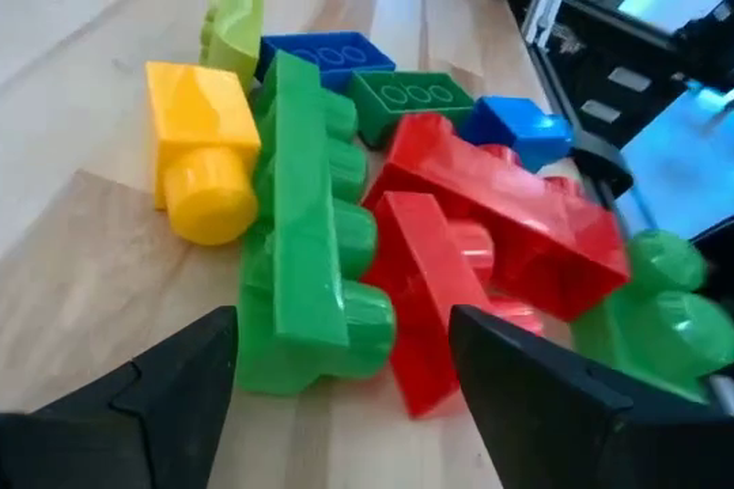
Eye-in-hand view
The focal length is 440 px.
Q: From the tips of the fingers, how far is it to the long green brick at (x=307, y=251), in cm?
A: 2.1
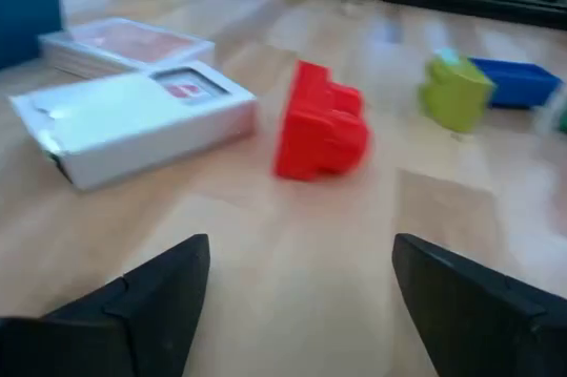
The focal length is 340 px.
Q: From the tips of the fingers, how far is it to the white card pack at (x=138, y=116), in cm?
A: 9.7
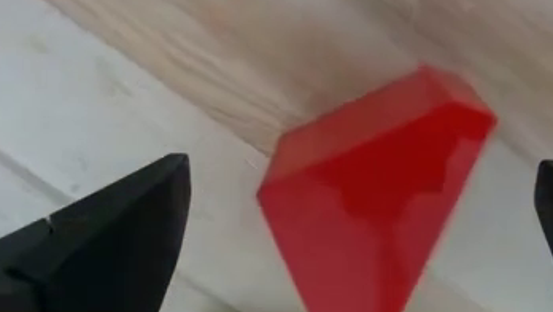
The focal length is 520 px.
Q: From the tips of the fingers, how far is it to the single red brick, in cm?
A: 1.0
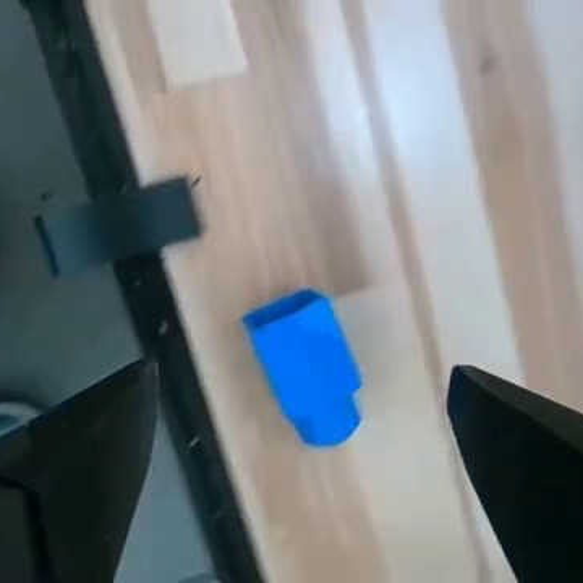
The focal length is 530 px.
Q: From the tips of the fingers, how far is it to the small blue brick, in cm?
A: 8.5
